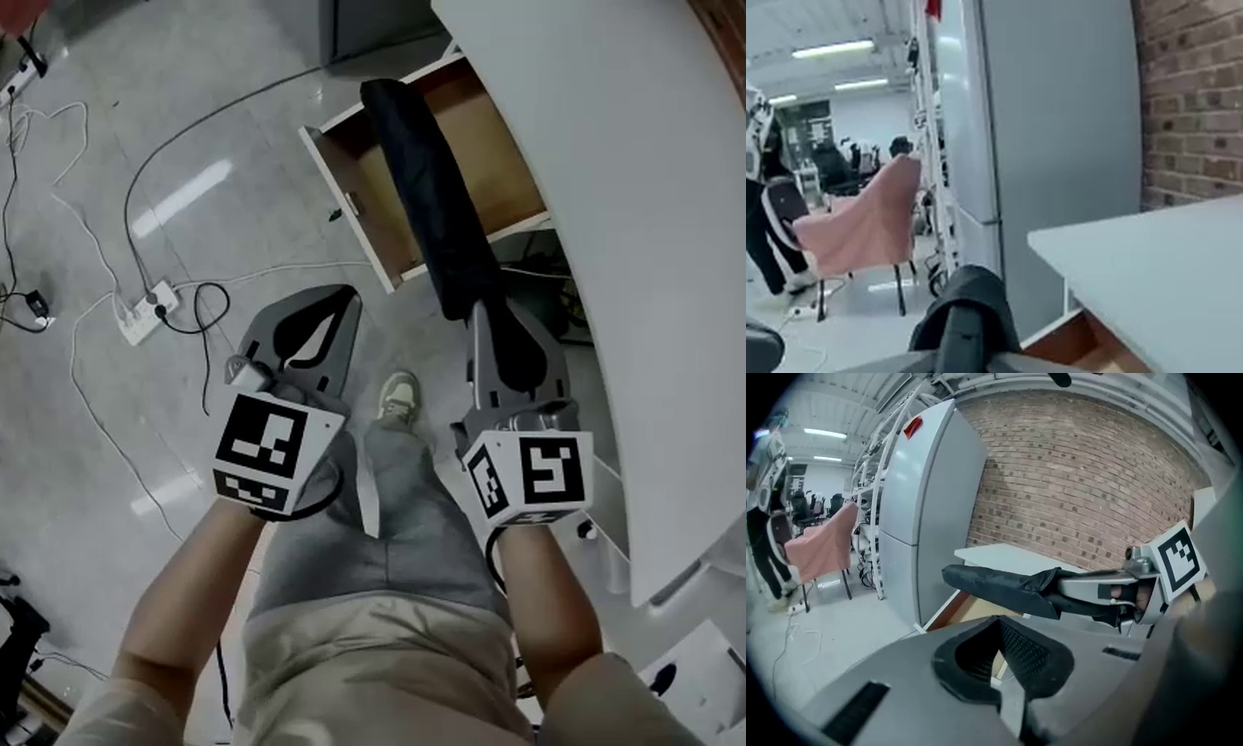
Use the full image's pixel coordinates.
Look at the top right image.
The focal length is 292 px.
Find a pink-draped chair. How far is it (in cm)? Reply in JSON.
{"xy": [861, 218], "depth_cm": 144.2}
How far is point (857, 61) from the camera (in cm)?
368.7
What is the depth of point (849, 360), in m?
1.214
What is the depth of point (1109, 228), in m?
0.453
